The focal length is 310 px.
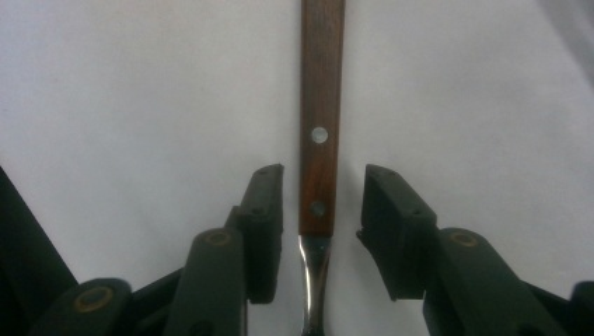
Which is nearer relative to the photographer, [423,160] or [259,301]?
[259,301]

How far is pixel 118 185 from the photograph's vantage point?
0.412 feet

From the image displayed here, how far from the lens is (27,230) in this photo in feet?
0.417

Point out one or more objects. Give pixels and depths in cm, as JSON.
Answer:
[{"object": "fork", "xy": [321, 140], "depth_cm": 11.2}]

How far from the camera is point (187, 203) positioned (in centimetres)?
12.5

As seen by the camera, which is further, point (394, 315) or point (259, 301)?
point (394, 315)

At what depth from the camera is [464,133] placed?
0.120 metres

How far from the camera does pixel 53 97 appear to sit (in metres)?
0.125

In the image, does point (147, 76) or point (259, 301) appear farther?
point (147, 76)

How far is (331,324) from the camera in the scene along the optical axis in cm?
12.4

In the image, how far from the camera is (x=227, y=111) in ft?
0.403

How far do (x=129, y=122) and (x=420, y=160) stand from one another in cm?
11.9

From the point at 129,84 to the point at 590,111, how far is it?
183mm

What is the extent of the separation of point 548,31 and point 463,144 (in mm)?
54

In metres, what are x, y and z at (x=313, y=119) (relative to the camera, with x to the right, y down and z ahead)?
(0.006, -0.018, 0.112)

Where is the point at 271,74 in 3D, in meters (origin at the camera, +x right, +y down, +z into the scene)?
(-0.010, -0.037, 0.122)

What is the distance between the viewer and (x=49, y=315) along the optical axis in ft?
0.162

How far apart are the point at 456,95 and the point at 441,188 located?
0.037m
